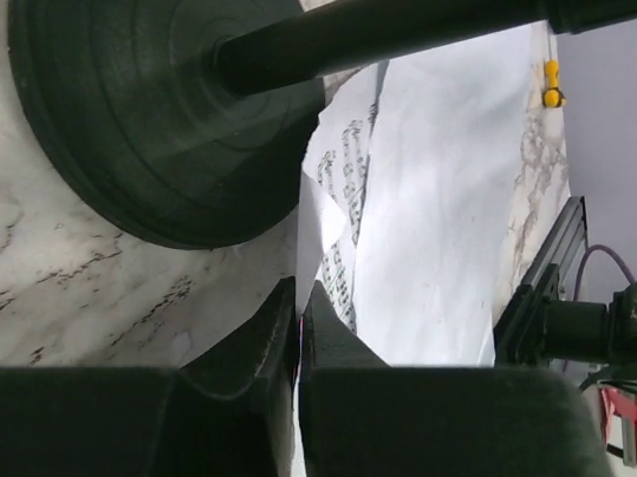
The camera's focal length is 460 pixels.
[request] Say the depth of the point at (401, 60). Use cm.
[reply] That's 24.9 centimetres.
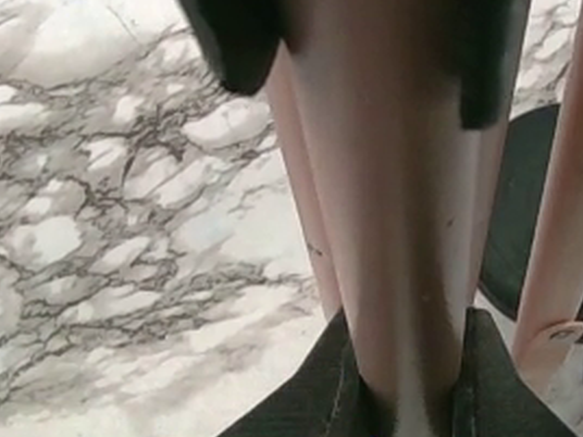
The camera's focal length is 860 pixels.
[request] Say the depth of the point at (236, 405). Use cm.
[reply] That's 35.0 centimetres.
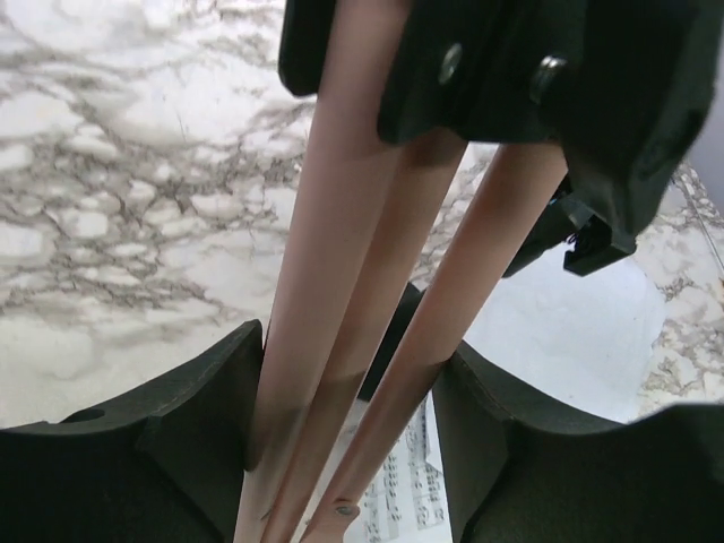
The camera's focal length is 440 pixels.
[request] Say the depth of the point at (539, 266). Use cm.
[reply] That's 46.4 centimetres.
